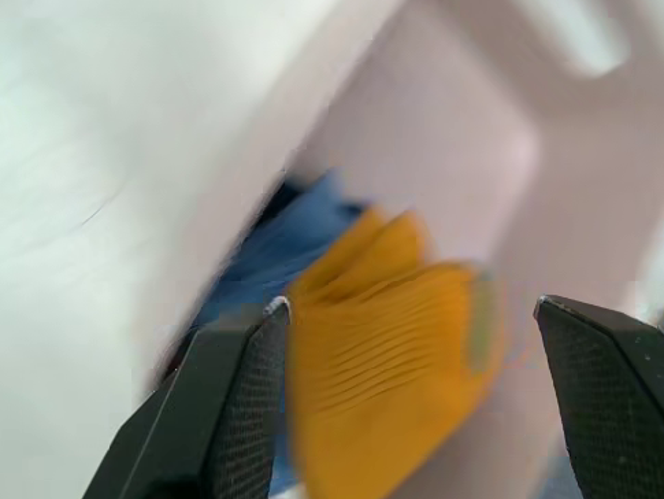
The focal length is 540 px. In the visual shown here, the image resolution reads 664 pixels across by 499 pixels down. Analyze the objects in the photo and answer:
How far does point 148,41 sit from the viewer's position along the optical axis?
8.33 inches

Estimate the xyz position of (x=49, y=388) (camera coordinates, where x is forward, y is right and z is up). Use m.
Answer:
(0.216, -0.110, -0.055)

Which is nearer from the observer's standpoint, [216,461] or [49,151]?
[216,461]

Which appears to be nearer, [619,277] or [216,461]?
[216,461]

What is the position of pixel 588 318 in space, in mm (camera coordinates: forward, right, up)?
(81, 40, -11)

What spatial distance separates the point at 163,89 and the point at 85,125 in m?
0.032

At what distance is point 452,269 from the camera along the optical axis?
0.664 ft

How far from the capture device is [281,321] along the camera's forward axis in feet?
0.331

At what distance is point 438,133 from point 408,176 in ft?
0.091

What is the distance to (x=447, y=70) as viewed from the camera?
26.4 cm

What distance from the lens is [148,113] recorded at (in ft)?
0.707

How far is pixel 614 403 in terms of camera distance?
0.071 m

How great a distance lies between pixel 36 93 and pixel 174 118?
0.048 m

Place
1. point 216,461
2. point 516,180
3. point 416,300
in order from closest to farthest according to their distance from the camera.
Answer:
1. point 216,461
2. point 416,300
3. point 516,180

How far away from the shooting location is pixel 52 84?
0.661ft

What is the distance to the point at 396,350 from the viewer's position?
19.0cm

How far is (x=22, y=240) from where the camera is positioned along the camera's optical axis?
20.5cm

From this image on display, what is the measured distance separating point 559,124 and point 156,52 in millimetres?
204

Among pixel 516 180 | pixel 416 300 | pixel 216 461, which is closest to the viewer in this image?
pixel 216 461

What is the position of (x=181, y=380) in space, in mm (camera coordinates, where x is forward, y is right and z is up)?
(70, -19, -17)

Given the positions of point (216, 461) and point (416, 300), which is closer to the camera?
point (216, 461)

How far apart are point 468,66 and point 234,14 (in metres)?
0.118

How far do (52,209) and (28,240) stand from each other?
0.014 m
